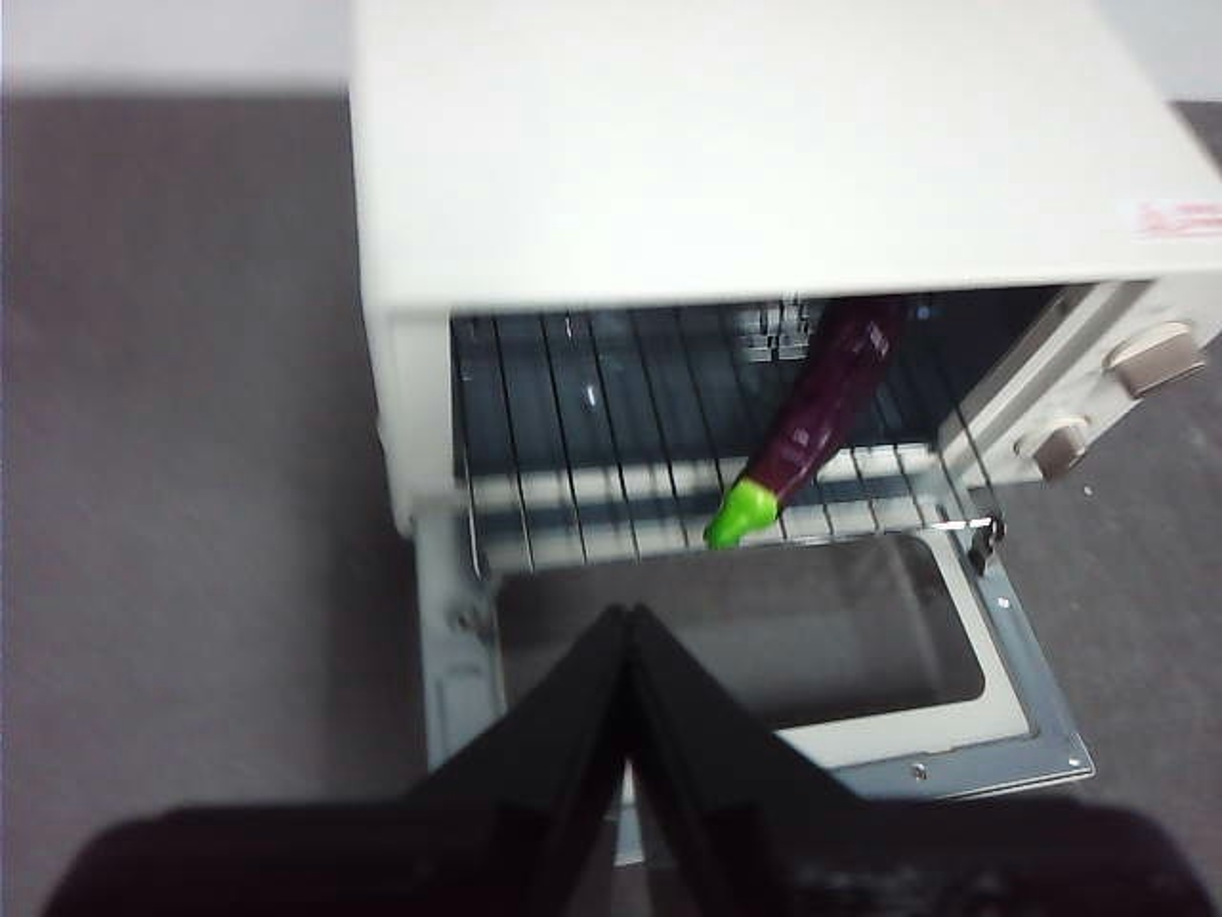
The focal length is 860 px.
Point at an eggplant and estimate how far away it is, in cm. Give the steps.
Pixel: (854, 339)
Endpoints: (782, 409), (842, 442)
Size in the image = √((842 - 782)² + (442 - 409)²) = 68 px
Actual size ≈ 3.1 cm
Depth = focal length × actual size / size in the image = 860 × 3.1 / 68 = 39.2 cm
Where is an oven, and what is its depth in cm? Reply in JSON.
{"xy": [621, 205], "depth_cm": 30.6}
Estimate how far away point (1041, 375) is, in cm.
39.6
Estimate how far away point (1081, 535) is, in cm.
51.9
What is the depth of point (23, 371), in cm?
46.9
